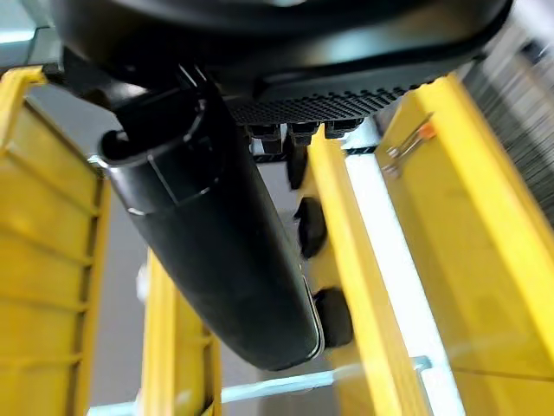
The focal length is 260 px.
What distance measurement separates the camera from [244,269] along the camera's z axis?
0.074 meters

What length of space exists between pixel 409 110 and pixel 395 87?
0.883 m

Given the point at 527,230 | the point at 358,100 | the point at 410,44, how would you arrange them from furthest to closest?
the point at 527,230 > the point at 358,100 > the point at 410,44

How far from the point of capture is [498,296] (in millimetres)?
588

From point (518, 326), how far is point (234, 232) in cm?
74.7

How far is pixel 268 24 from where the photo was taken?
1.76 inches

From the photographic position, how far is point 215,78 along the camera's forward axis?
0.178ft

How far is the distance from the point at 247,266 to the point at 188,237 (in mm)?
19

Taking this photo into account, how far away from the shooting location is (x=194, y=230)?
0.063 m

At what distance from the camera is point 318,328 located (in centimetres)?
11.5

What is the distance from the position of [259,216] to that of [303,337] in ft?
0.187

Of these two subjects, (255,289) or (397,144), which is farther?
(397,144)

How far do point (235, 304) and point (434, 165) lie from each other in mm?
815

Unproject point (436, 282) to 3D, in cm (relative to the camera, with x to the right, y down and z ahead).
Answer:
(48.5, 20.1, 79.5)

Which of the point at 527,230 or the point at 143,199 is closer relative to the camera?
the point at 143,199

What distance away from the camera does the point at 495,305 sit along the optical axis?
23.57 inches

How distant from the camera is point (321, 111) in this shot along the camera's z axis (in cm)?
8.1

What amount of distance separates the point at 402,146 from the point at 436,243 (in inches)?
12.71

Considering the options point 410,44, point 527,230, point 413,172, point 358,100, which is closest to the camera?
point 410,44

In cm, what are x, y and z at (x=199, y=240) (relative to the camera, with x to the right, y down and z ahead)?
(-1.9, 0.6, 6.5)

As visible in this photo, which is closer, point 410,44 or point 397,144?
point 410,44

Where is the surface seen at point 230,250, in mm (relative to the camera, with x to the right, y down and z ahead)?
(-12, 9, 70)

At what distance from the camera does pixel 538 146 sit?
61.3 centimetres
